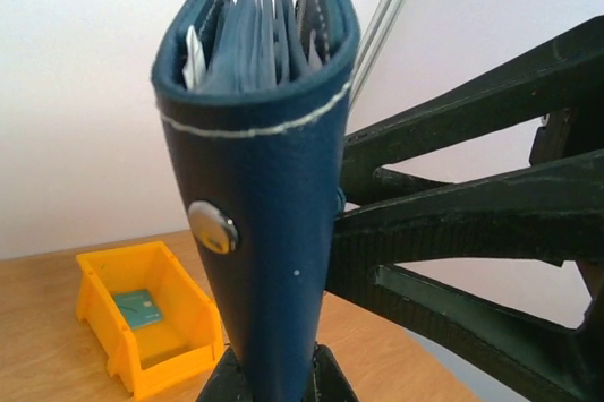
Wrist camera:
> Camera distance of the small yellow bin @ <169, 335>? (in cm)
57.1
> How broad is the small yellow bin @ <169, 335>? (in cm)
12.8
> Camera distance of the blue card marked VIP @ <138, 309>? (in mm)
584
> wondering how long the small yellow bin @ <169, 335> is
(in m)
0.181
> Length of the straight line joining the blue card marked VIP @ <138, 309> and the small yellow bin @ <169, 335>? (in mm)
55
